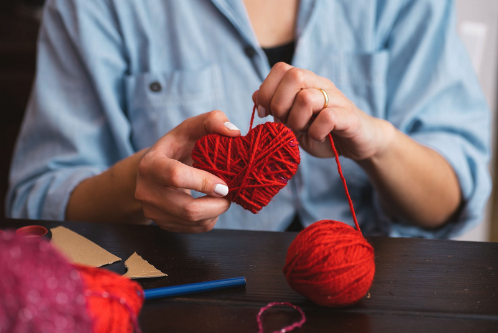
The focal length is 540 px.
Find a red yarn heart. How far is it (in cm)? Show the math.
Position in the image: (250, 163)
Endpoints: (193, 164), (300, 160)
Span in pixels = √((300 − 193)² + (164 − 160)²) = 107 px
Actual span ≈ 9.0 cm
Distance = focal length × actual span ÷ span in pixels = 540 × 9.0 ÷ 107 = 45.4 cm
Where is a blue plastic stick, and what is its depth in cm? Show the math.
Position in the image: (195, 287)
Endpoints: (144, 294), (244, 281)
Span in pixels = √((244 − 144)² + (294 − 281)²) = 101 px
Actual span ≈ 7.8 cm
Distance = focal length × actual span ÷ span in pixels = 540 × 7.8 ÷ 101 = 41.7 cm
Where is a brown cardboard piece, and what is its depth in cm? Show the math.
Position in the image: (80, 248)
Endpoints: (51, 234), (120, 260)
Span in pixels = √((120 − 51)² + (260 − 234)²) = 74 px
Actual span ≈ 6.5 cm
Distance = focal length × actual span ÷ span in pixels = 540 × 6.5 ÷ 74 = 47.4 cm
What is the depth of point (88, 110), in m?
0.698
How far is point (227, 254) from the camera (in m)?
0.470
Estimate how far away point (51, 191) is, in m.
0.635
